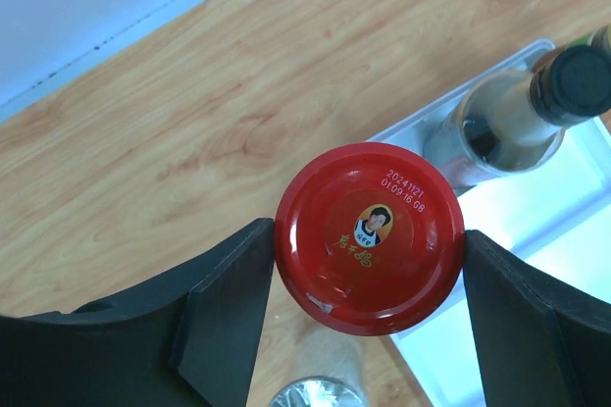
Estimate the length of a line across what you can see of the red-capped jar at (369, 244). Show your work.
True size ≈ 6.5 cm
Edges: (369, 142), (369, 334)
Apparent size = 334 − 142 = 192 px
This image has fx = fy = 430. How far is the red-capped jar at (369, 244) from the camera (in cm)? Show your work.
Distance = focal length × true size / apparent size = 430 × 6.5 / 192 = 14.6 cm
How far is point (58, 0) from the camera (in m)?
0.36
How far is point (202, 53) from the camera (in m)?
0.42
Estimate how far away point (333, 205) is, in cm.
14.2
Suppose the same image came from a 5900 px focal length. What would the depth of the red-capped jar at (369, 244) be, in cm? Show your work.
Distance = focal length × true size / apparent size = 5900 × 6.5 / 192 = 199.7 cm
